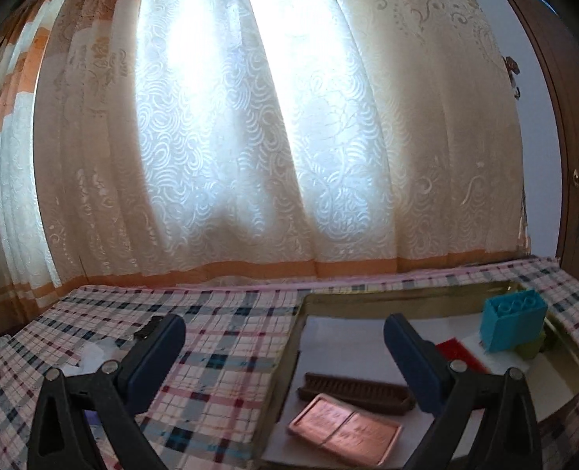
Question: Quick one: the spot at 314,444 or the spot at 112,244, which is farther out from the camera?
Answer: The spot at 112,244

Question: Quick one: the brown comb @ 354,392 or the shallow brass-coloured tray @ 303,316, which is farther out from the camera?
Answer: The shallow brass-coloured tray

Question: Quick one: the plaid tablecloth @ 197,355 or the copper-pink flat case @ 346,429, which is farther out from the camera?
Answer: The plaid tablecloth

